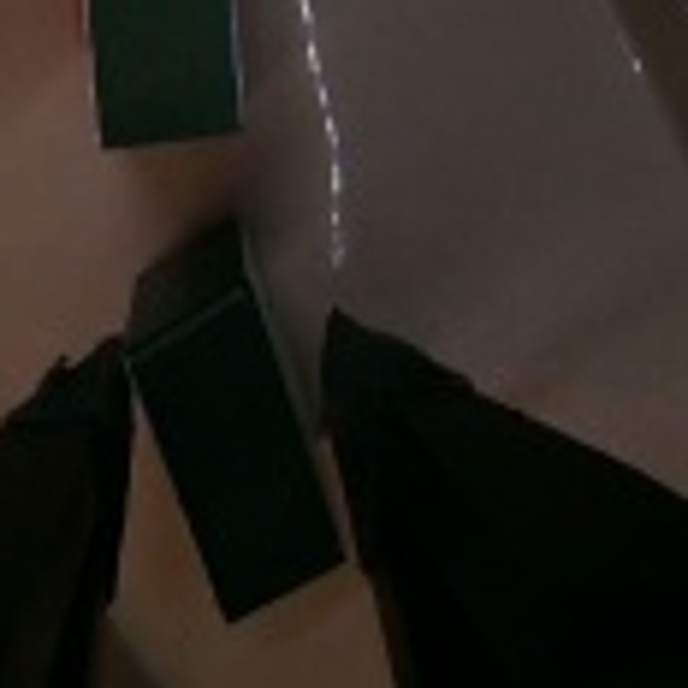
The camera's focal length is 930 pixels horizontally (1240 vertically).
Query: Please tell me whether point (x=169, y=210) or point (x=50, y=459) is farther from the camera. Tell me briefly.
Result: Looks like point (x=169, y=210).
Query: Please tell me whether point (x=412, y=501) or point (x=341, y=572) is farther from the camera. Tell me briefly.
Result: Looks like point (x=341, y=572).
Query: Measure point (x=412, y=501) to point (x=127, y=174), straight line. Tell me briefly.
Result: Around 78 millimeters, point to point.
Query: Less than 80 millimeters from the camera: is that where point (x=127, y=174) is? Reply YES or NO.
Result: NO.
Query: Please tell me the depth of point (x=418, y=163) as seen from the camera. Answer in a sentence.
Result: It's about 172 millimeters away.
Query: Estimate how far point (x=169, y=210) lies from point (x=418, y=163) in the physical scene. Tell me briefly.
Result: Around 46 millimeters, point to point.
